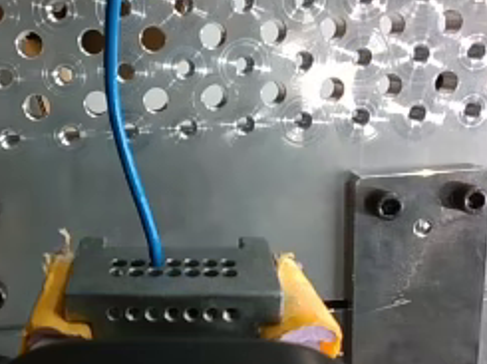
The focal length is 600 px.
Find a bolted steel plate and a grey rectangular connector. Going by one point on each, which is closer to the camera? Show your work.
Bolted steel plate: pixel (422, 269), depth ≈ 21.9 cm
Grey rectangular connector: pixel (177, 285), depth ≈ 11.4 cm
Comparison: 11.4 < 21.9
Answer: grey rectangular connector
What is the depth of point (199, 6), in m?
0.20
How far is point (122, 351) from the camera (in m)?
0.08
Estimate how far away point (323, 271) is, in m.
0.22
